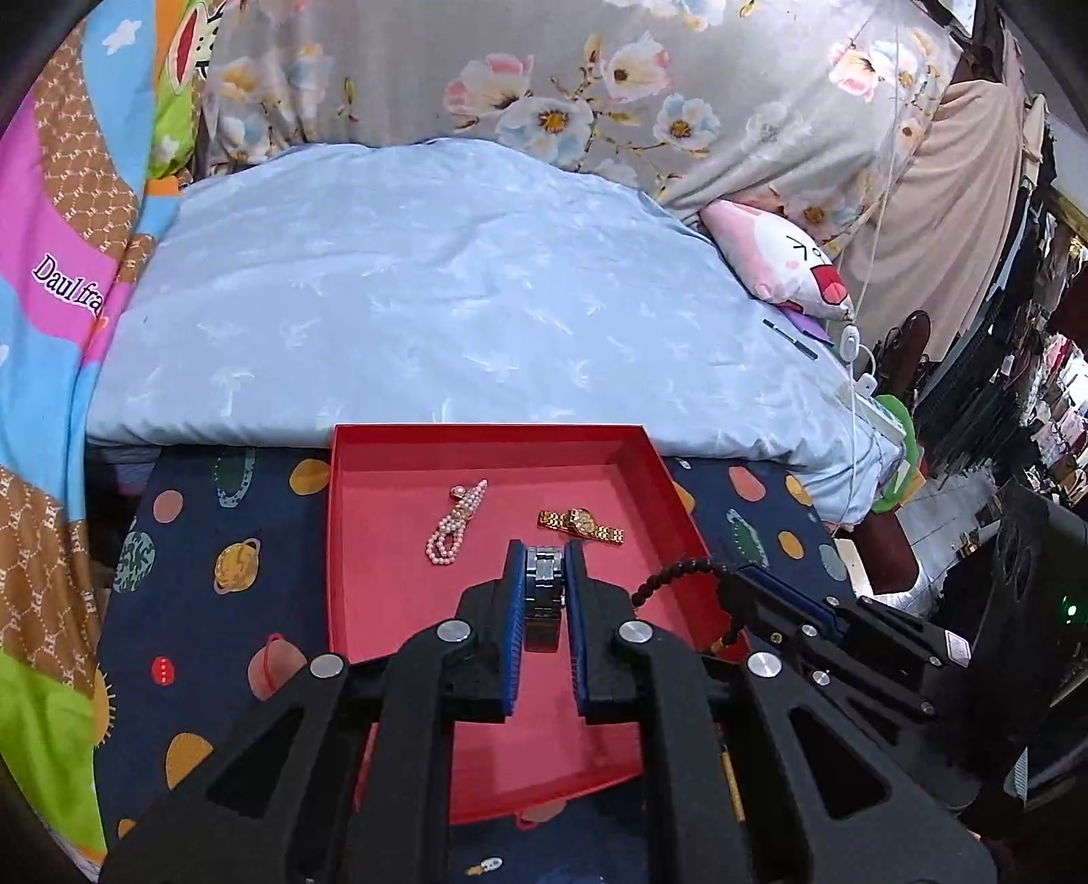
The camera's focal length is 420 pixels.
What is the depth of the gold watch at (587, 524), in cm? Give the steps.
Actual span ≈ 6.7 cm
Endpoints: (540, 511), (623, 535)
Span in pixels = √((623 - 540)² + (535 - 511)²) = 86 px
Depth = focal length × actual span / span in pixels = 420 × 6.7 / 86 = 32.7 cm
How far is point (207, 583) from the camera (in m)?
0.194
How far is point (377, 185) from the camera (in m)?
0.604
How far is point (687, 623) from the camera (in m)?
0.274
